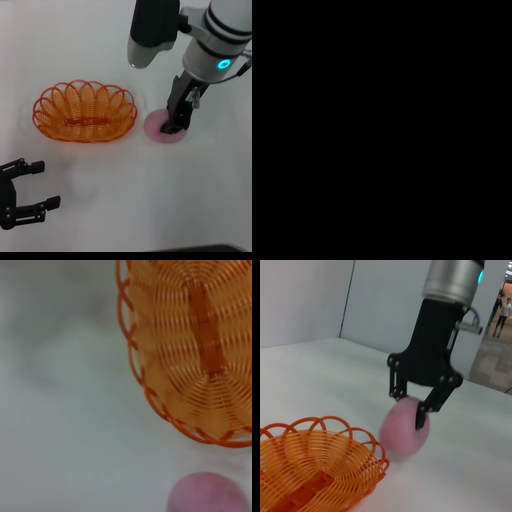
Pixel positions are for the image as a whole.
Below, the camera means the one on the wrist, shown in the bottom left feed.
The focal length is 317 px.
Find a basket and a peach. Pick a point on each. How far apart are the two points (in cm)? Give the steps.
Basket: at (212, 349), depth: about 23.1 cm
Peach: at (208, 493), depth: about 20.8 cm
Gap in the image plane: about 9.7 cm
Depth gap = 23.1 - 20.8 = 2.3 cm
Straight-line distance = sqrt(gap in the image plane^2 + depth gap^2) = sqrt(9.7^2 + 2.3^2) = 10.0 cm
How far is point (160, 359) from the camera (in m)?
0.225
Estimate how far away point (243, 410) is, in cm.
20.9
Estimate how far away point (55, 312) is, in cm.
25.2
